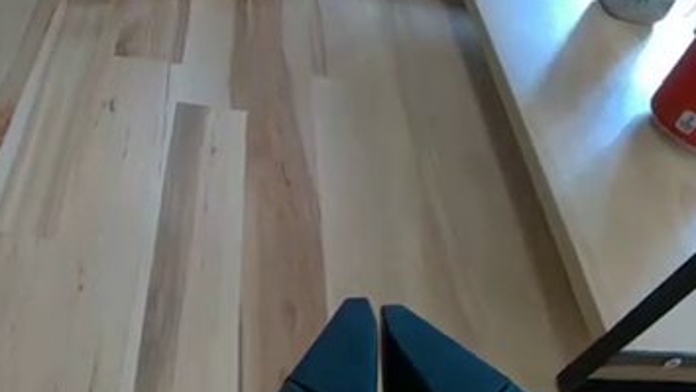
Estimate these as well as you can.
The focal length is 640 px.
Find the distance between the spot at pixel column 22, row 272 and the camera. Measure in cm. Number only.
29.2
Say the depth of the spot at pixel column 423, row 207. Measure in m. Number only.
0.385
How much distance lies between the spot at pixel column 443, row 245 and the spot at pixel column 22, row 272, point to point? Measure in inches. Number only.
8.6
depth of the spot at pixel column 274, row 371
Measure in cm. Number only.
28.8
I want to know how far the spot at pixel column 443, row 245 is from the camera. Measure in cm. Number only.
36.7
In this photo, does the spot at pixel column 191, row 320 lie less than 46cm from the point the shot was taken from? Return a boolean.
true
